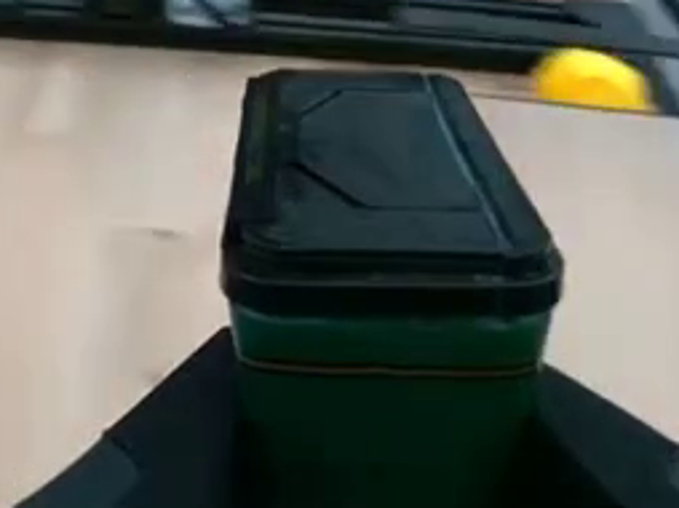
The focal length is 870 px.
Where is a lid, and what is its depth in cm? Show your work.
Location: (383, 225)
Endpoints: (234, 191), (525, 195)
Size in the image = √((525 - 234)² + (195 - 191)²) = 291 px
True size ≈ 2.8 cm
Distance = focal length · true size / size in the image = 870 · 2.8 / 291 = 8.4 cm
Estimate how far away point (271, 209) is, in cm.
8.0
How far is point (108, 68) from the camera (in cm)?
56.6
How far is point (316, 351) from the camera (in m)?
0.076
